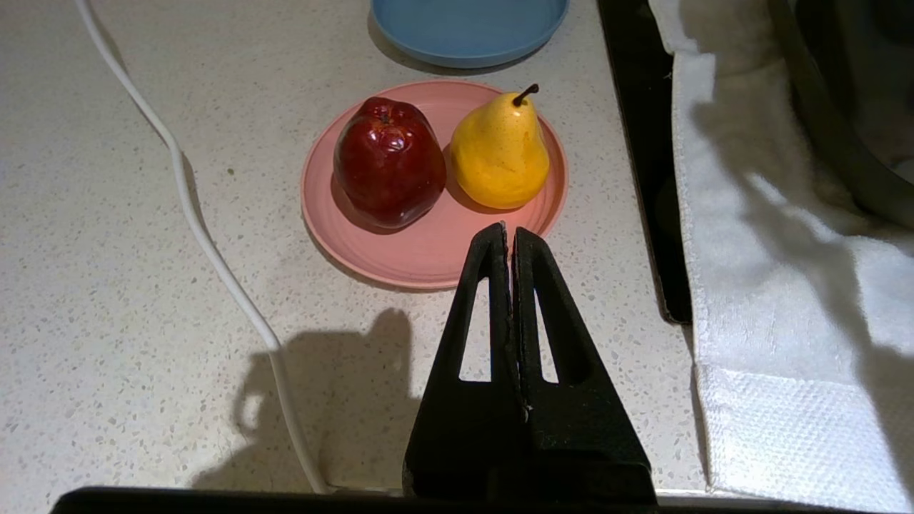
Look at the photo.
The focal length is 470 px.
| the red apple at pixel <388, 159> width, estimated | 6.8 centimeters |
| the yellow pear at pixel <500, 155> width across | 6.6 centimeters |
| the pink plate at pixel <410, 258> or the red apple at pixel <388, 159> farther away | the pink plate |
